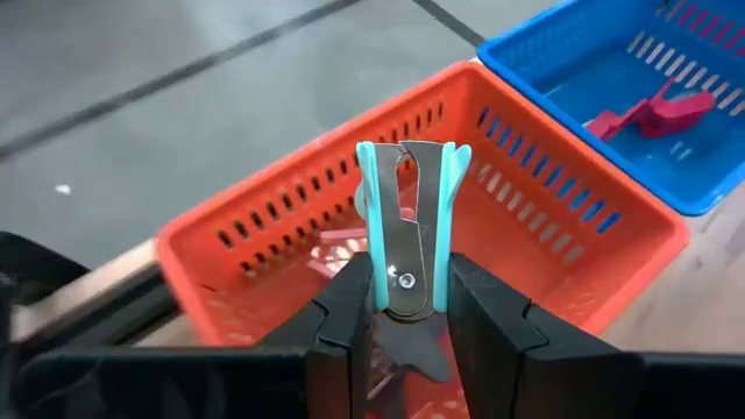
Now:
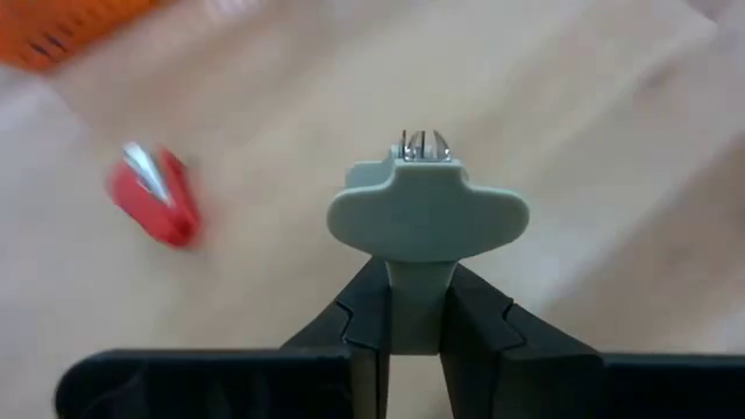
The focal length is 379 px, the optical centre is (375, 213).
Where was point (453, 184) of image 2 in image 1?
moved
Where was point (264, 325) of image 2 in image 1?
out of view
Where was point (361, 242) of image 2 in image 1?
moved
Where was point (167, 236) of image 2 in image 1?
out of view
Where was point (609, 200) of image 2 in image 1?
out of view
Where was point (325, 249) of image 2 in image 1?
out of view
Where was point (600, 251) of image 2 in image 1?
out of view
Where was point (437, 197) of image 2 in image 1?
moved
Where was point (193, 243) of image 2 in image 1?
out of view
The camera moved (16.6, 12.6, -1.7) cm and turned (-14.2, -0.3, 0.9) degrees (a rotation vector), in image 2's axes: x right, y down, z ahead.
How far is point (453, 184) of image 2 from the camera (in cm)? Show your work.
Match in image 1: it moved, so can't triangulate
Depth ≈ 7.1 cm
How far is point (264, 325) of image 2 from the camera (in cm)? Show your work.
Match in image 1: out of view, so can't triangulate
Depth ≈ 14.7 cm
